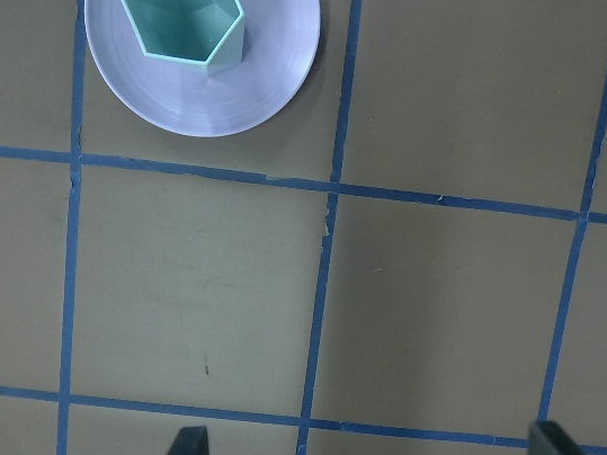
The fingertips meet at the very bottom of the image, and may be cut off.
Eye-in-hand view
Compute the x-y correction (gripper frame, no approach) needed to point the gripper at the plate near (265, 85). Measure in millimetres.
Shift 68 mm left and 169 mm up.

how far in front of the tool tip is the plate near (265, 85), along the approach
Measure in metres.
Around 0.33 m to go.

